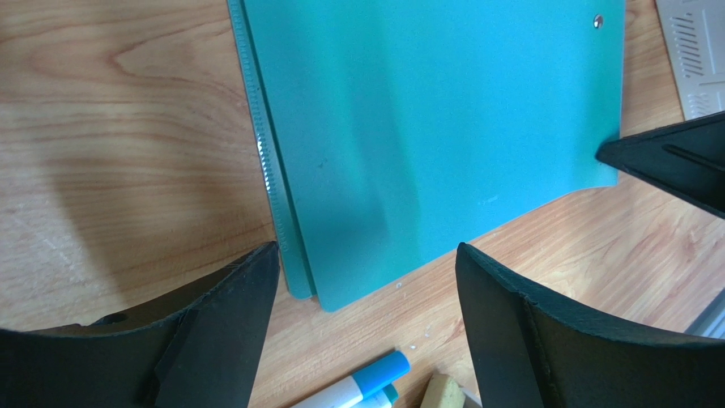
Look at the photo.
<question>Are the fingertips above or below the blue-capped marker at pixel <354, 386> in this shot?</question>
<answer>Above.</answer>
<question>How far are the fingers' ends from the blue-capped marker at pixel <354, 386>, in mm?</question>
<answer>74 millimetres.</answer>
